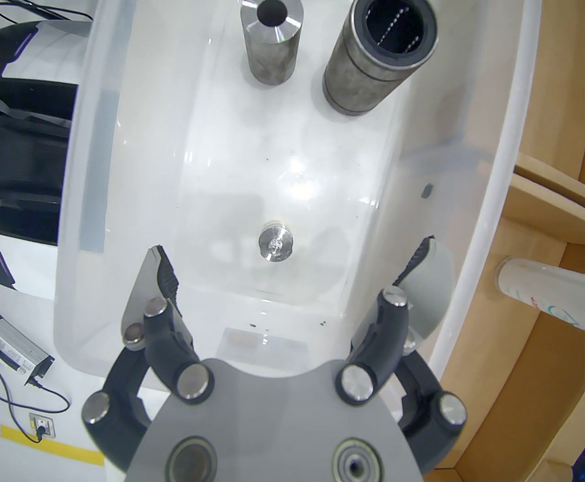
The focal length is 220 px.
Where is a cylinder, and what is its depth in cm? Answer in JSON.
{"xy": [272, 38], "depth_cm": 12.5}
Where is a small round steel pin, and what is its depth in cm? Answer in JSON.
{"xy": [274, 245], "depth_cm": 14.7}
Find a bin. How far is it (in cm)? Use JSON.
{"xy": [73, 183], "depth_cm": 8.7}
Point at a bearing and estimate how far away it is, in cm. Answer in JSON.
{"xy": [378, 55], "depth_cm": 10.9}
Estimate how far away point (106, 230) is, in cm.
11.0
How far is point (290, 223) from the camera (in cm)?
19.4
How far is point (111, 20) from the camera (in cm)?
7.9
